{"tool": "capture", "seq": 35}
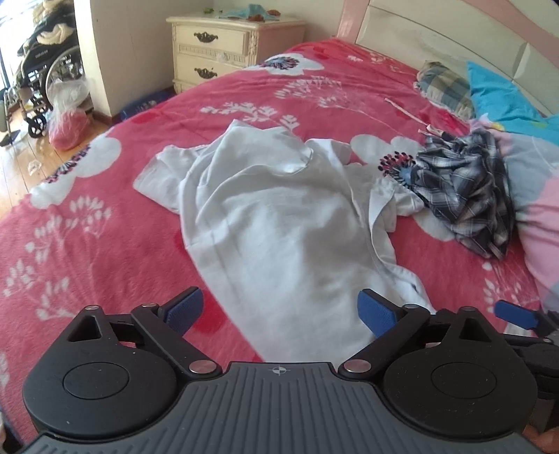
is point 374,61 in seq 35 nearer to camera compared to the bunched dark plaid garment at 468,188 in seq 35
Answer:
No
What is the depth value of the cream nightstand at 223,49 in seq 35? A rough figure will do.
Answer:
About 87 centimeters
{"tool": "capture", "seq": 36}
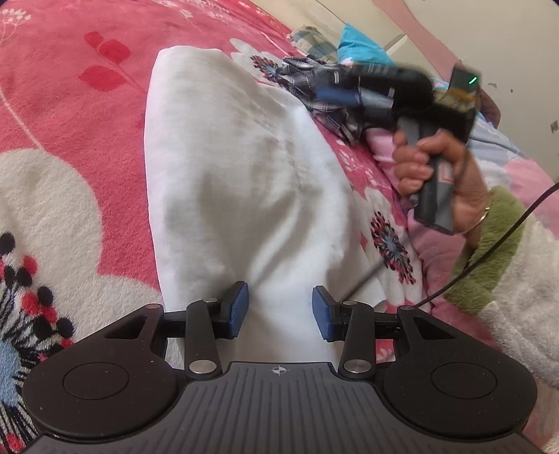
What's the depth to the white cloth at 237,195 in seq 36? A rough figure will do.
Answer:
About 16 centimeters
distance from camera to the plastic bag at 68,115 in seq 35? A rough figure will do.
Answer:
About 95 centimeters
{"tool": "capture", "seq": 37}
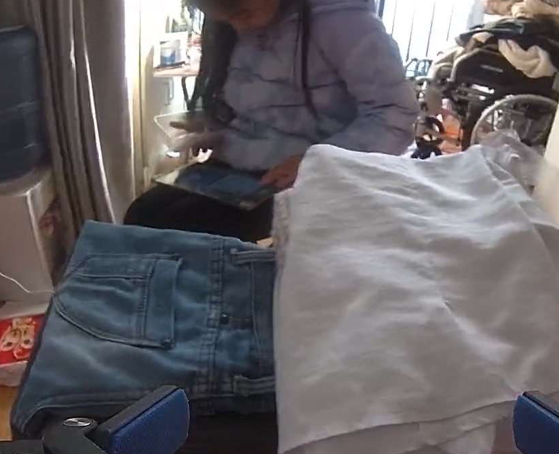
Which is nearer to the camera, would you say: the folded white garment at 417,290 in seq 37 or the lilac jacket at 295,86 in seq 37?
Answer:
The folded white garment
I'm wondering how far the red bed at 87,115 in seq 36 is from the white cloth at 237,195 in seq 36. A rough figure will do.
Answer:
About 14 centimeters
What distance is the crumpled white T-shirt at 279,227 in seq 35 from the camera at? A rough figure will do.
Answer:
About 25 centimeters
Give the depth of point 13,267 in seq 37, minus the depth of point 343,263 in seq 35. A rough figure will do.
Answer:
100 centimeters
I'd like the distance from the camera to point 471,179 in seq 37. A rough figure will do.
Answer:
About 40 centimeters
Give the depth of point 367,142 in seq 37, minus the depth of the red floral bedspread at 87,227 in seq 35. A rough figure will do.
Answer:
66 centimeters
